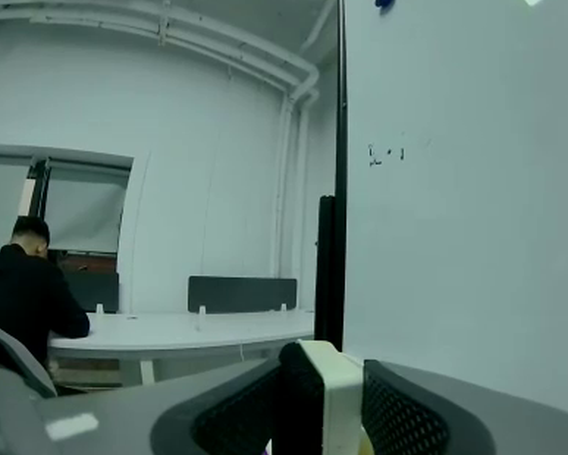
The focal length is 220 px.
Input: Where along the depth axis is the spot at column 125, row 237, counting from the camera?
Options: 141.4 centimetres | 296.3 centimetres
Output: 141.4 centimetres
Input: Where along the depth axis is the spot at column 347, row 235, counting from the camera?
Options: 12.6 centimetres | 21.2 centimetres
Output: 21.2 centimetres
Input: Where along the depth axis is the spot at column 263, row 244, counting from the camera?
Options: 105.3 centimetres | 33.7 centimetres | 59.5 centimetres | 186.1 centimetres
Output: 186.1 centimetres
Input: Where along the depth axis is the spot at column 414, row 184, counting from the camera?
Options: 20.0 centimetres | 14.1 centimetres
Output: 14.1 centimetres
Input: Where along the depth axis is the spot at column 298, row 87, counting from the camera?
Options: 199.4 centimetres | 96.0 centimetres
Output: 199.4 centimetres
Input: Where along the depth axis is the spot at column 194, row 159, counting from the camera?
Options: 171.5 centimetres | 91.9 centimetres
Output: 171.5 centimetres
